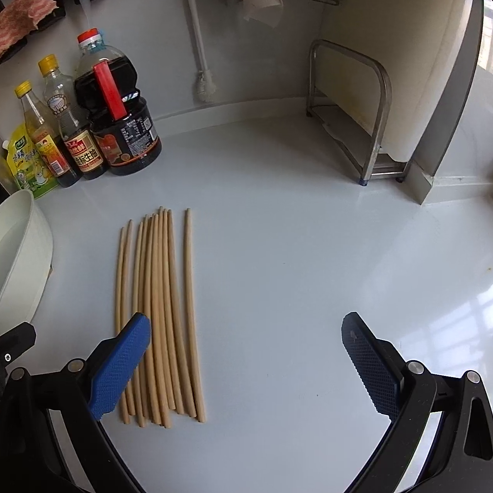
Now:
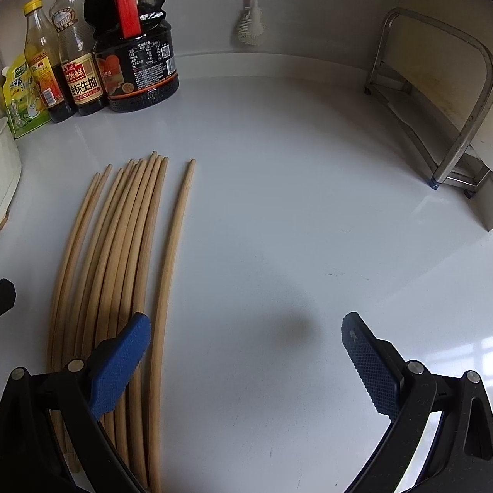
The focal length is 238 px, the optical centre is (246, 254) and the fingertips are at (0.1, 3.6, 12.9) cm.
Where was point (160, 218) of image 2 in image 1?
[177, 259]
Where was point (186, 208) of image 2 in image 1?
[192, 248]
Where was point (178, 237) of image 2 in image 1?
[191, 273]
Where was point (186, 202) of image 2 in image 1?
[190, 243]
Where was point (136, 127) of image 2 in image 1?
[137, 186]
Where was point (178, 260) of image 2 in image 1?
[194, 291]
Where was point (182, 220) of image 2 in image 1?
[191, 258]
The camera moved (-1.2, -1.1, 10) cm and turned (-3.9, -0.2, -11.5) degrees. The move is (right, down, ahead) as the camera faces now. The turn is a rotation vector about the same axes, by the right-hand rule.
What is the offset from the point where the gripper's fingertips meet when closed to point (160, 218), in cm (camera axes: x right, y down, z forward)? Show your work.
In image 1: (177, 259)
Lens distortion: too large to triangulate
Estimated depth: about 15.7 cm
Right of the camera: about -6.0 cm
Down from the camera: about -2.6 cm
From the fingertips = (right, down, depth) - fingertips = (-6.0, -2.6, 15.7) - (0.1, 3.6, 12.9) = (-6.1, -6.2, 2.8) cm
Between the fingers? no
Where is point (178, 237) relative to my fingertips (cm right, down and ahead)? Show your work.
In image 1: (191, 273)
Lens distortion: too large to triangulate
Estimated depth: about 14.6 cm
Right of the camera = (x - centre x) * depth / focal length = (178 - 246) * 14.6 / 238 = -4.2 cm
Down from the camera = (y - centre y) * depth / focal length = (237 - 254) * 14.6 / 238 = -1.0 cm
From the fingertips = (right, down, depth) - fingertips = (-4.2, -1.0, 14.6) - (0.1, 3.6, 12.9) = (-4.3, -4.6, 1.7) cm
Between the fingers? no
